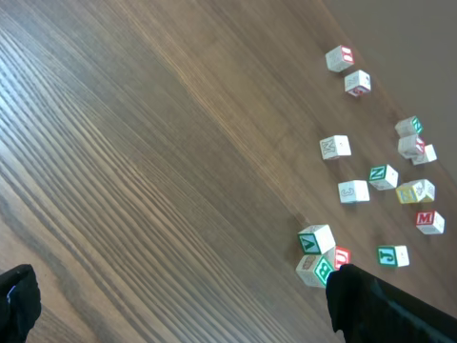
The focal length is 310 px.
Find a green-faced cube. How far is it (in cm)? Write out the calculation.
Location: (383, 174)
Edge pixels: (383, 165), (383, 189)
Span in the image = 189 - 165 = 24 px
Physical span ~ 3.9 cm
Depth = focal length * physical span / span in the image = 310 * 3.9 / 24 = 50.4 cm
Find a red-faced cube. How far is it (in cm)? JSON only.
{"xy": [338, 255], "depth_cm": 39.8}
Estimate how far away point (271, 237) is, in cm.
39.0
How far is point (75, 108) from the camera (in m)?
0.310
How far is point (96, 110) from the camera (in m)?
0.320
